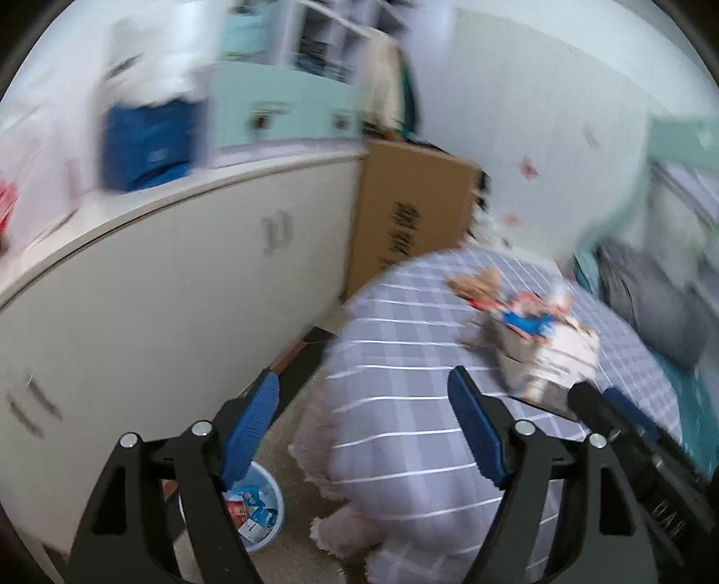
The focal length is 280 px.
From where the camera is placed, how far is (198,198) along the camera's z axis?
0.458 metres

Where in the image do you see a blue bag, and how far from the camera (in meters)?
(148,144), 0.389 meters

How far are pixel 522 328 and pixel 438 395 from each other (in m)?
0.109

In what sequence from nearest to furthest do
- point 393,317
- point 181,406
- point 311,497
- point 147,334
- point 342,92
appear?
1. point 393,317
2. point 147,334
3. point 181,406
4. point 311,497
5. point 342,92

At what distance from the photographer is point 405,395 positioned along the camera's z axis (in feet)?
0.738

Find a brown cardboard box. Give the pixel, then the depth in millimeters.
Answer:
(405, 216), 1064 millimeters

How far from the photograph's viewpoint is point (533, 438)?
0.065 metres

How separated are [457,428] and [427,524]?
0.086 metres

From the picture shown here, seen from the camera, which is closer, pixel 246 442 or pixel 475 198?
pixel 246 442

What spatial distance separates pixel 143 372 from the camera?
44.5 cm

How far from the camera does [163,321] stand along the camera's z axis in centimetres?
47.4

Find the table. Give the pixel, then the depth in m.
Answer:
[405,404], 0.217 m

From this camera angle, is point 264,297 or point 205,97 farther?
point 264,297

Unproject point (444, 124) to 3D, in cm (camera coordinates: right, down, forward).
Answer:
(49.4, -104.6, 135.3)

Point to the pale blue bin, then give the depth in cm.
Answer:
(265,512), 55.0 cm

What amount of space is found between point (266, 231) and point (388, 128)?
0.783 meters

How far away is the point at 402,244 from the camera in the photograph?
113.1 centimetres

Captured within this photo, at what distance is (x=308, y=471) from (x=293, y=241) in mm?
653

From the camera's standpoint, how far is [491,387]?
0.240 metres

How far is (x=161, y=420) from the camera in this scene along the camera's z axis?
521 millimetres

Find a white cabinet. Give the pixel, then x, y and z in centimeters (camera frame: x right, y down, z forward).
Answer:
[157,306], at (-41.4, 1.2, 45.0)

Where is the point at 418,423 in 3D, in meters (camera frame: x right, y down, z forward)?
(0.046, 0.099, 0.203)
